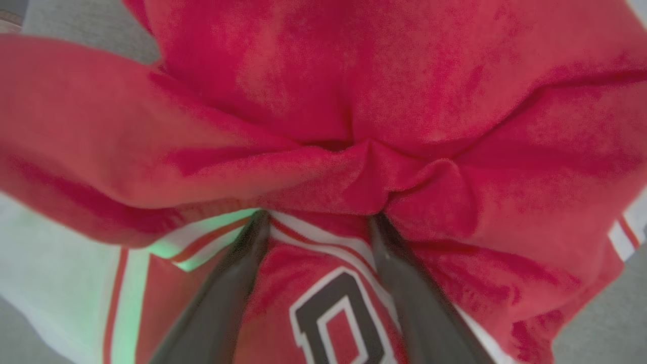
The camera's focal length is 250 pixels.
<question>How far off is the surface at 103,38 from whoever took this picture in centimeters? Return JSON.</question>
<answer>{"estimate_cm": 9.4}</answer>
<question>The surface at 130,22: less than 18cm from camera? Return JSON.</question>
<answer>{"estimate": true}</answer>
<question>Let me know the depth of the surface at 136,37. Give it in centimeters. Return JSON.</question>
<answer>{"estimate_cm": 9.3}</answer>
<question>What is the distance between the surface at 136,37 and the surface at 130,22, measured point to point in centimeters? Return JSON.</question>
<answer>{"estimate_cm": 0.7}</answer>
